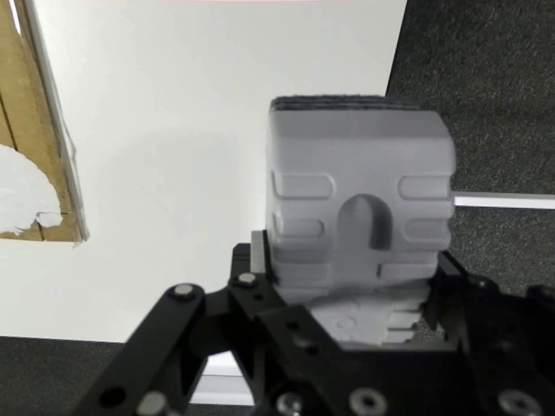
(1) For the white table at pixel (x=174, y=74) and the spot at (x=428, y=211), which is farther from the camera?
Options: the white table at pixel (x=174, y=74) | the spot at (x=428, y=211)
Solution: the white table at pixel (x=174, y=74)
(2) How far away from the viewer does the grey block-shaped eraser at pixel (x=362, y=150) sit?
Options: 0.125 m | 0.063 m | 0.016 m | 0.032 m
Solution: 0.125 m
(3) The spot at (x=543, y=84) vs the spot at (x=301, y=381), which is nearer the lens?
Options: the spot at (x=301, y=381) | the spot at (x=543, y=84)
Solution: the spot at (x=301, y=381)
